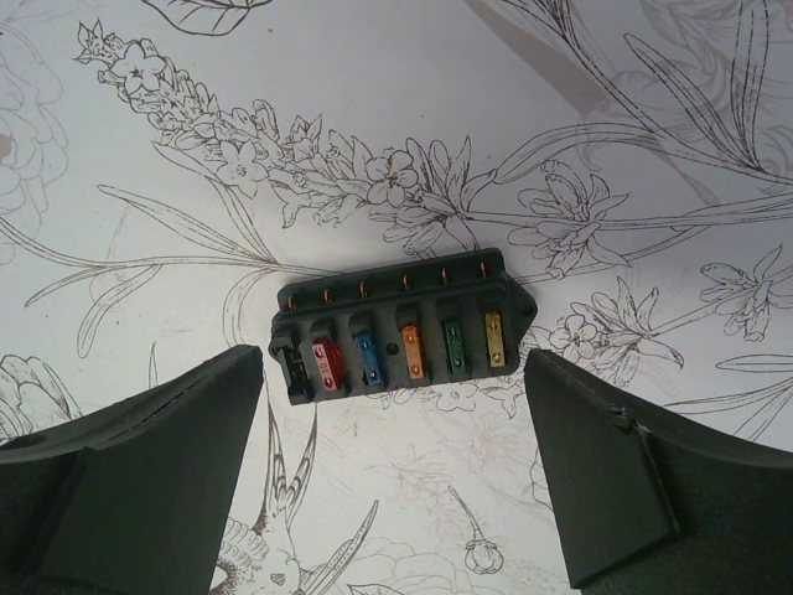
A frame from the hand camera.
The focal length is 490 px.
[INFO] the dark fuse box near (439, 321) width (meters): 0.049
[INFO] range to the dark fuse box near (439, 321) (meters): 0.177
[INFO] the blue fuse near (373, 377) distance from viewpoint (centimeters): 17.8
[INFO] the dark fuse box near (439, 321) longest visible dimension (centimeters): 10.7
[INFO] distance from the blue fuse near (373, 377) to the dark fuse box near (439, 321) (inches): 1.2
